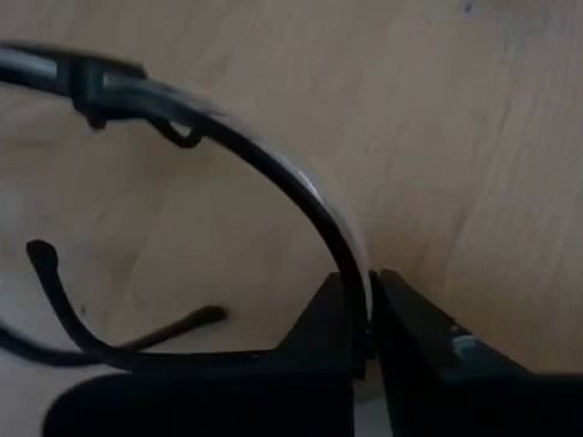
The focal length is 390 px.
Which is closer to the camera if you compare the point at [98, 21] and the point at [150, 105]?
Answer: The point at [150, 105]
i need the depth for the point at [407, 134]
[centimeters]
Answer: 12.2 cm
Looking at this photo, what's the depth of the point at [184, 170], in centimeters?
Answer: 13.7 cm
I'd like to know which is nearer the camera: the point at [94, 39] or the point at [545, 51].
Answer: The point at [545, 51]
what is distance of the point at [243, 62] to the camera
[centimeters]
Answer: 13.7 cm
